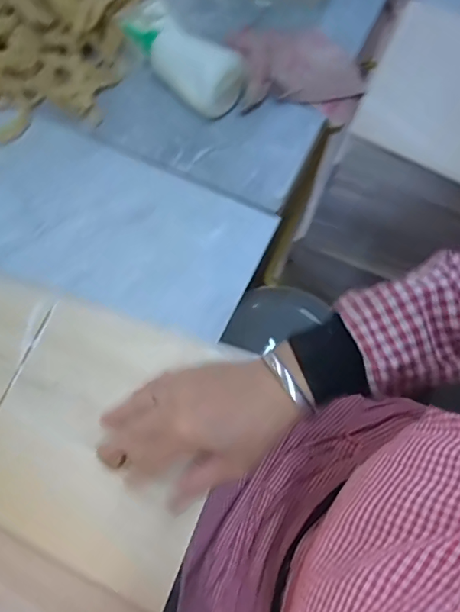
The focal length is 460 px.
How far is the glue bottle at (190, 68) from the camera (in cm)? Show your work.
Edge pixels: (126, 23), (223, 115)
Real size ≈ 14.6 cm
Size in the image = √((223 - 126)² + (115 - 23)²) = 134 px
Depth = focal length · real size / size in the image = 460 · 14.6 / 134 = 50.1 cm
